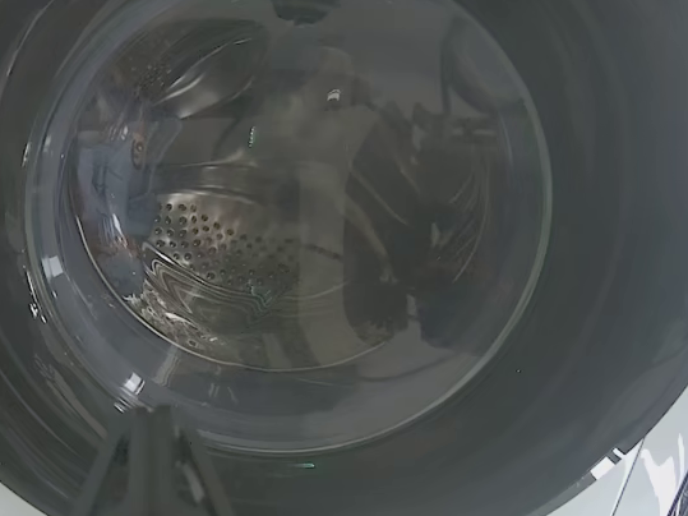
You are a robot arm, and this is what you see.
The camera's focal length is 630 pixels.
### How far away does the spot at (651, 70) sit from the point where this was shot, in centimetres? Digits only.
31.4

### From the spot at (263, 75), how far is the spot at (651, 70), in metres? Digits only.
0.175

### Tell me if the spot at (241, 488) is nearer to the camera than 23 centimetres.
Nope

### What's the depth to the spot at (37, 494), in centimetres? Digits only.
35.4

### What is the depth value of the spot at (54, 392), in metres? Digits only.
0.350

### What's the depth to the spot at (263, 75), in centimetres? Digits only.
34.3

